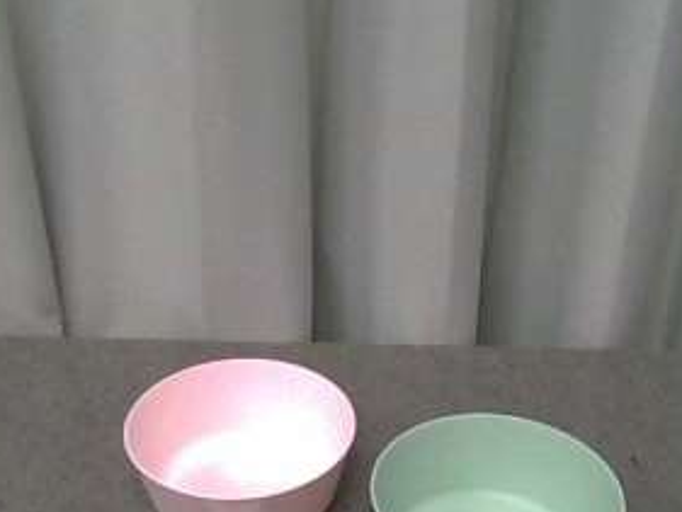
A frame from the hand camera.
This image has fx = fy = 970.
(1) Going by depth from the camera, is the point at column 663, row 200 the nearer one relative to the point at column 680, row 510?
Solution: no
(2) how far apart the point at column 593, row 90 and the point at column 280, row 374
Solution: 26 centimeters
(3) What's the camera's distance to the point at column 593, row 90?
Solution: 61 centimeters
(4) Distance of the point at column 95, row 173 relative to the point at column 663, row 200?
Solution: 37 centimeters
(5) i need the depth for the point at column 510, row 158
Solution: 65 centimeters
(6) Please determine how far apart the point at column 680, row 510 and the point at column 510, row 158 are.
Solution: 26 centimeters
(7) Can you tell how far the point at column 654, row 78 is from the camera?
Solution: 58 centimeters
